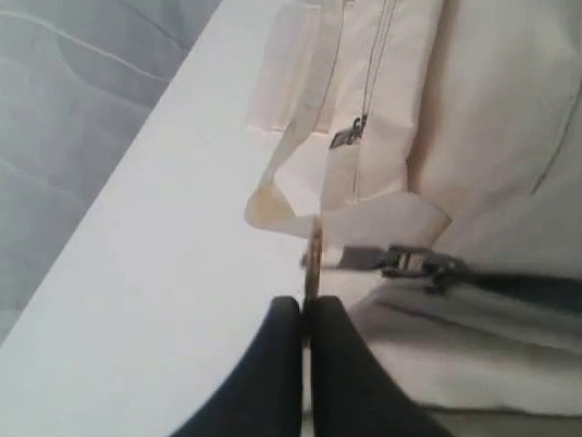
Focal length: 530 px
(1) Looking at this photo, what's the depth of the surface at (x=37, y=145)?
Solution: 50.4 cm
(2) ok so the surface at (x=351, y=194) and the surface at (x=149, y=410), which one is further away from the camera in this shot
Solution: the surface at (x=149, y=410)
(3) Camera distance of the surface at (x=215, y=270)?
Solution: 41.5 cm
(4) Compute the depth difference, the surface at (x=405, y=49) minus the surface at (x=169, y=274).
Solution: -16.9 cm
